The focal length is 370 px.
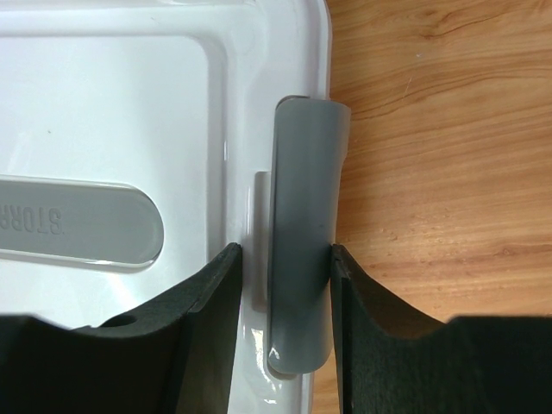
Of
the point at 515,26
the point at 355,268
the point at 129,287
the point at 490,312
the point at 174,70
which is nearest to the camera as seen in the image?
the point at 355,268

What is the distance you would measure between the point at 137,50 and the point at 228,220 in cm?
7.2

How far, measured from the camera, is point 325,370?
31.1cm

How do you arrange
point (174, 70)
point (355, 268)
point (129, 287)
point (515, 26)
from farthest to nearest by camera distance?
1. point (515, 26)
2. point (129, 287)
3. point (174, 70)
4. point (355, 268)

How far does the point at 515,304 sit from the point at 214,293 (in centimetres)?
26.1

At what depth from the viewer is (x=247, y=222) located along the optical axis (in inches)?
5.59

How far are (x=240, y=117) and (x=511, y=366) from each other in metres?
0.12

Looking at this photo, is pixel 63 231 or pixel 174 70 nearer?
pixel 174 70

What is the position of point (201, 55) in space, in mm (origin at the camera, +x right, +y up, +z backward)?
(-27, 55, -136)

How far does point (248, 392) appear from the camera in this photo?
0.15 m

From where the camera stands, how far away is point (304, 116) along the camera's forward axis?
129mm

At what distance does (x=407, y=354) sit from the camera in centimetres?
4.6

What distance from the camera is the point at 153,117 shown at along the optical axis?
0.14 m

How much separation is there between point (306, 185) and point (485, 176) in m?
0.18

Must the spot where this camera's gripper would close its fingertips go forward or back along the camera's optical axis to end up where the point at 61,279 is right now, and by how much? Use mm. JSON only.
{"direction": "forward", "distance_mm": 20}

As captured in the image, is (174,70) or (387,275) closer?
(174,70)

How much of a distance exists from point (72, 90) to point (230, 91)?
67 mm

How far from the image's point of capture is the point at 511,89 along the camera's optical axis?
241mm

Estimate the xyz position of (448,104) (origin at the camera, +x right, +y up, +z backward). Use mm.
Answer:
(122, 72, -253)

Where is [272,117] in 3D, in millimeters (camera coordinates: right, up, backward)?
(-1, 32, -134)

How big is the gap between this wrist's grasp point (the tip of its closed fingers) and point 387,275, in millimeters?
162

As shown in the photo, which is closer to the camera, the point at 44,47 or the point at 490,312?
the point at 44,47

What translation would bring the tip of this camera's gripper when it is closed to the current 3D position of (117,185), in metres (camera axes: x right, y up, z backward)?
(-0.068, 0.028, -0.004)

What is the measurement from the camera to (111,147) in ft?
0.50

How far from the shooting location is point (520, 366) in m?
0.03

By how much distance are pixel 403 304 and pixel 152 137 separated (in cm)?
11.1

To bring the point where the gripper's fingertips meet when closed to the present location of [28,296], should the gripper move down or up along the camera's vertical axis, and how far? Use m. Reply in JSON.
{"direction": "down", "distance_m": 0.022}
